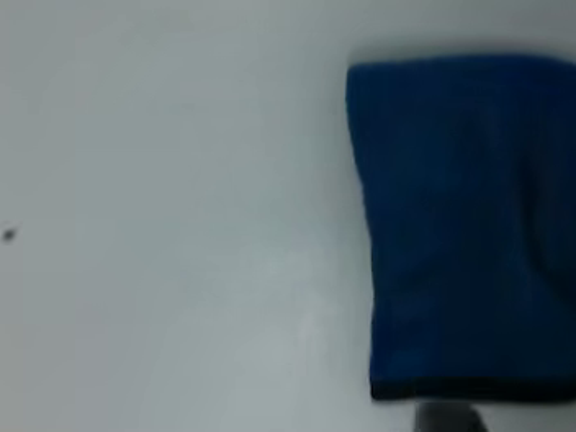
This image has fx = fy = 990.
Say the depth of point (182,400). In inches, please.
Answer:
About 13.9in
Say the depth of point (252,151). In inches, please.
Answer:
About 13.2in
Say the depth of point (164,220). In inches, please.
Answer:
About 13.4in
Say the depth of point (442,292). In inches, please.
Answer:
About 13.0in
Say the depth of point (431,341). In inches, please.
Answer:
About 13.2in
